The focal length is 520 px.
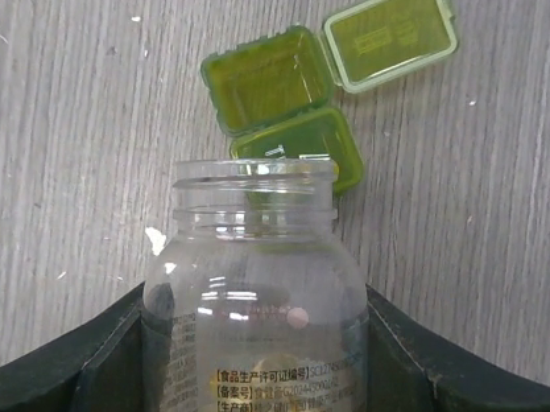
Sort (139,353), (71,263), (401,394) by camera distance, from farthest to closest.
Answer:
(71,263)
(139,353)
(401,394)

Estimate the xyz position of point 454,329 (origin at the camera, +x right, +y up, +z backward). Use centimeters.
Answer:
(6.9, -4.7, -19.8)

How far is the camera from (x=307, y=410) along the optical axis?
0.317 ft

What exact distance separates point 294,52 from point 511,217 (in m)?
0.10

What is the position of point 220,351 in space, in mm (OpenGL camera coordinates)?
(-10, -27, -96)

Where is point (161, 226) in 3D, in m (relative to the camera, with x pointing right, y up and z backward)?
(-0.042, -0.008, -0.193)

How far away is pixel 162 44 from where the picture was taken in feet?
0.64

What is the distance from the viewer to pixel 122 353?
10.0 centimetres

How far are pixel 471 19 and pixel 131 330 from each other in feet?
0.56

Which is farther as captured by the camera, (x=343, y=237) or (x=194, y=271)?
(x=343, y=237)

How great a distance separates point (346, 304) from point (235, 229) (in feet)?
0.09

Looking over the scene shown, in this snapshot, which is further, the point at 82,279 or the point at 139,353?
the point at 82,279

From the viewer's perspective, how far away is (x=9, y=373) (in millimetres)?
81

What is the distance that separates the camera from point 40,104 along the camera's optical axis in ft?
0.63

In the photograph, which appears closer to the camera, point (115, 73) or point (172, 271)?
point (172, 271)

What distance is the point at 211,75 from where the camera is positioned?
17.5cm

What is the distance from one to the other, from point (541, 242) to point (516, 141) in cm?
4.0

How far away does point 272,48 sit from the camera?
17.9cm

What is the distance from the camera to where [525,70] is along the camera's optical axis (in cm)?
20.2

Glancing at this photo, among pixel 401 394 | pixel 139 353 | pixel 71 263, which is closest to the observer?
pixel 401 394

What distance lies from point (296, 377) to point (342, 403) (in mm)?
13

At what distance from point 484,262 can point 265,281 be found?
0.424 feet

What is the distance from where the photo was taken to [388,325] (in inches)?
4.14
